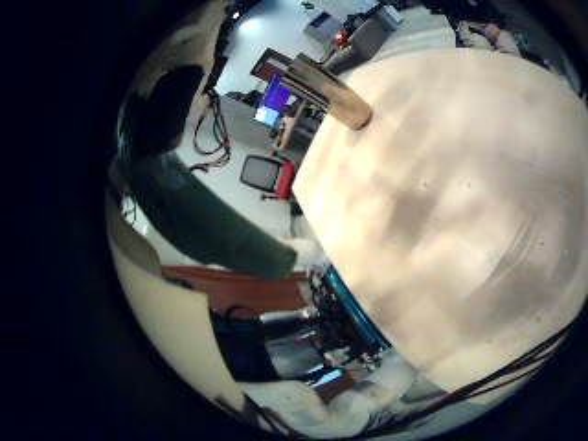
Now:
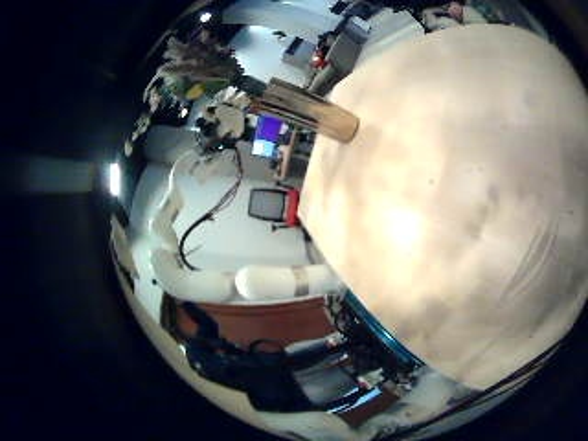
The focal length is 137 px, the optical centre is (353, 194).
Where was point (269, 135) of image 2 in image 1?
[275, 103]
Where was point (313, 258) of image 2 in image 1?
[295, 231]
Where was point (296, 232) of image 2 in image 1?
[284, 205]
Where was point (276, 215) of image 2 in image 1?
[267, 185]
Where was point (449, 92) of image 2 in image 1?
[463, 109]
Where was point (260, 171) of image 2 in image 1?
[259, 138]
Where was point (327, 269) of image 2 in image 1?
[315, 244]
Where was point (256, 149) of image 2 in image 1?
[259, 116]
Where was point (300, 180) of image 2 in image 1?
[298, 155]
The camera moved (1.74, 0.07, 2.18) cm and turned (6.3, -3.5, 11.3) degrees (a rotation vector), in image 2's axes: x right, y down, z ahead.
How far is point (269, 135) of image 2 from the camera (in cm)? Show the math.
Same point in image 1: (275, 103)
Lens distortion: too large to triangulate
Depth by eye ≈ 163.0 cm
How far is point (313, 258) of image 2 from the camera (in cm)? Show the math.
Same point in image 1: (295, 231)
Lens distortion: small
Corrected for the turn = (295, 231) rotated by (-6.3, 3.5, -11.3) degrees = (312, 257)
Shift in x = 312 - 313 = -1 px, too small to triangulate
Depth by eye ≈ 196.8 cm
